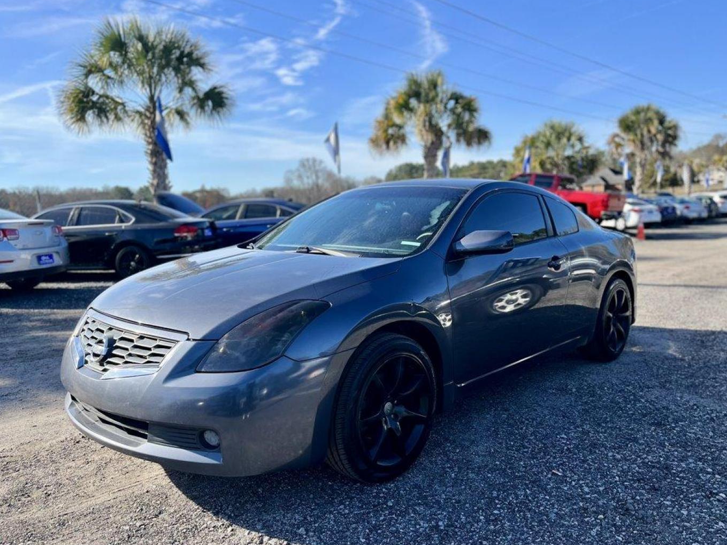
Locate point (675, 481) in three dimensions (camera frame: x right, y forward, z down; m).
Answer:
(1.63, 2.88, 1.09)

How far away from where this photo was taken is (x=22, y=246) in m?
7.54

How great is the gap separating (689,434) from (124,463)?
3391 mm

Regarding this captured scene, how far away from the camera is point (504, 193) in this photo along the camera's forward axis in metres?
3.97

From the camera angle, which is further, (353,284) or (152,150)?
(152,150)

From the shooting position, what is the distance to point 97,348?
2.72 m

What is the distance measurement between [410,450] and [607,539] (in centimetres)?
100

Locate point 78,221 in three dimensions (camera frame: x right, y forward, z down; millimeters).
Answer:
(-4974, 9542, -895)

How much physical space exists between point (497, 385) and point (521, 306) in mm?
864

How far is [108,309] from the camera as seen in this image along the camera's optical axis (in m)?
2.87

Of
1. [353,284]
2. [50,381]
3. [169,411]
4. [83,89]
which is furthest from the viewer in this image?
[83,89]

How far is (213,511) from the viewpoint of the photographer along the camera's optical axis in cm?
261

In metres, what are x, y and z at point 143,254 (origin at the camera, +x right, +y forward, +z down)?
(-3.75, 9.33, -0.31)

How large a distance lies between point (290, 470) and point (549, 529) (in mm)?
1263

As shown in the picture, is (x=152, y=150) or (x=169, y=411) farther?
(x=152, y=150)

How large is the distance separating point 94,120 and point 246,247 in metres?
14.6

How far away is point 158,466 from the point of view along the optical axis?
308 cm

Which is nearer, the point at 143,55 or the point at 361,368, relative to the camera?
the point at 361,368

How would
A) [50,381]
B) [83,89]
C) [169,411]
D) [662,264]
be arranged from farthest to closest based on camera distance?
[83,89] → [662,264] → [50,381] → [169,411]

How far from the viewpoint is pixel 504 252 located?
3489 mm

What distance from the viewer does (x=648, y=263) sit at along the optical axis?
481 inches

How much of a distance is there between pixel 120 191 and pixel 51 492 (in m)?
17.6

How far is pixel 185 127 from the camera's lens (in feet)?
58.4
